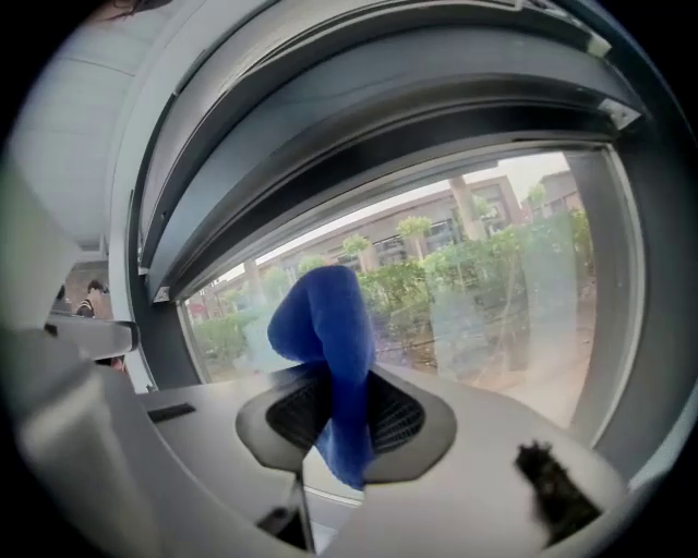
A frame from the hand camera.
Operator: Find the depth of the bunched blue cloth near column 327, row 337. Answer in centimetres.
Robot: 9.3 centimetres.
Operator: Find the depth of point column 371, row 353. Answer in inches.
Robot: 3.6 inches.
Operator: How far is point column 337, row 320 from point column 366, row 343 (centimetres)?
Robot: 2.2 centimetres.
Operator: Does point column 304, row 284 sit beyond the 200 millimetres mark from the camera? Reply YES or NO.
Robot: NO.
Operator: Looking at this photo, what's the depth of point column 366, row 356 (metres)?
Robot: 0.088 metres.
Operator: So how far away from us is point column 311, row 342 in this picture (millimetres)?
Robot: 103 millimetres.
